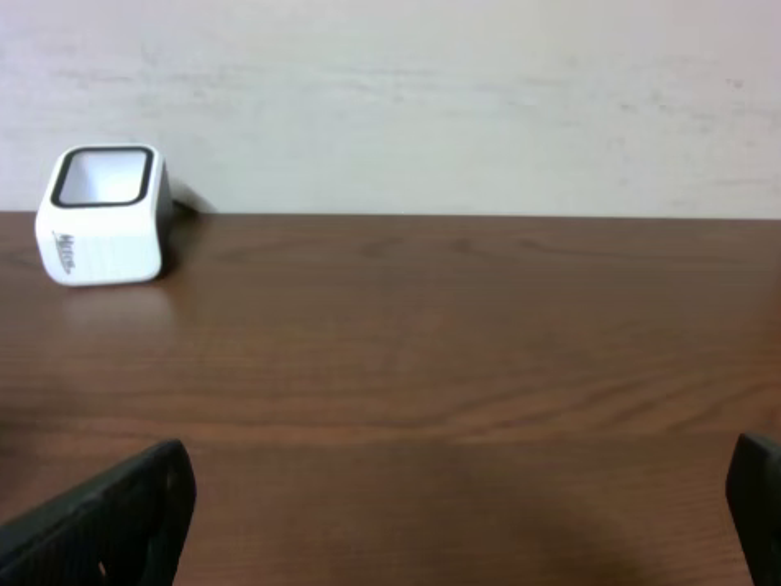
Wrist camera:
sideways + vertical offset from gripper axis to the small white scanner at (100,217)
28.3 centimetres left, 4.9 centimetres down
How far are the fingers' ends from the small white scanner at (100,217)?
44.1 centimetres
